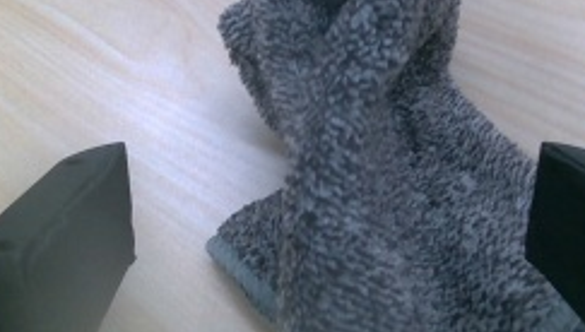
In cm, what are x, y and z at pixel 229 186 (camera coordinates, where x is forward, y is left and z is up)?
(17.6, 2.1, -0.7)

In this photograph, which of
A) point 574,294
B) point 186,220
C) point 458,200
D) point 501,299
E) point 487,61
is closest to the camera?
point 574,294

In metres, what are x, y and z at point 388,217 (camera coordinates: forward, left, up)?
(0.118, -0.021, -0.011)

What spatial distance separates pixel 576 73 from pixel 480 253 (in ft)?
0.339

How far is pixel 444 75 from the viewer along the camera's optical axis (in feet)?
0.558

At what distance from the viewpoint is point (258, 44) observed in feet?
0.436

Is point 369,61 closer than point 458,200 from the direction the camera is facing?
Yes

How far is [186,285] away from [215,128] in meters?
0.055

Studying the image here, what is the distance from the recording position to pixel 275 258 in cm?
13.4

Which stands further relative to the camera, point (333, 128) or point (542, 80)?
point (542, 80)

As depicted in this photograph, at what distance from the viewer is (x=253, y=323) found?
0.156m

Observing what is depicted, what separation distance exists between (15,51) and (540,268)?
0.662 ft

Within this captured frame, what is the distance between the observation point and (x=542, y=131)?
0.180 meters

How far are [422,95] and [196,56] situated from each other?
0.293 ft

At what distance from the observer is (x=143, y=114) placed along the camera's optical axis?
190mm

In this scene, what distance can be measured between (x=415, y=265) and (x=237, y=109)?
9.0 cm

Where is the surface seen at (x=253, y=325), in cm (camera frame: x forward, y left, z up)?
(15.6, 1.1, -4.7)

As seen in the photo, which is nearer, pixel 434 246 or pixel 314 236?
pixel 314 236

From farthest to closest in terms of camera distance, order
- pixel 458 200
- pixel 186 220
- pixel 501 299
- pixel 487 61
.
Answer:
pixel 487 61 > pixel 186 220 > pixel 458 200 > pixel 501 299

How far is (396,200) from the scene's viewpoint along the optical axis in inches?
5.12

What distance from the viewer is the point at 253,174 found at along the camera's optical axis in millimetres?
177

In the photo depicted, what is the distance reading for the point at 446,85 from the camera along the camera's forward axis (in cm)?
17.2
